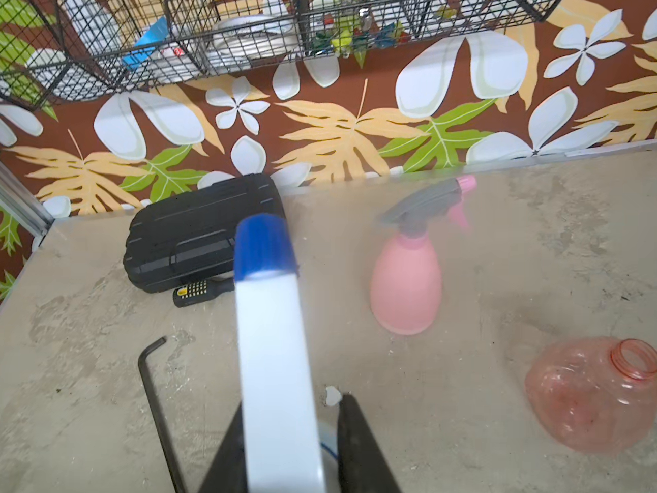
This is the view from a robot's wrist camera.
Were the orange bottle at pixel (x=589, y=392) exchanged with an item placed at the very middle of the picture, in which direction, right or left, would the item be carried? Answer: Right.
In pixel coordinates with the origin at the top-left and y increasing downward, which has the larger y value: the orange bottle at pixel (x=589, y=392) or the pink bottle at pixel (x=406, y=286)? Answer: The orange bottle.
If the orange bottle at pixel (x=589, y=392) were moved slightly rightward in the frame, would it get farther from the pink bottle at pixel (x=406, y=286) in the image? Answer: Yes.
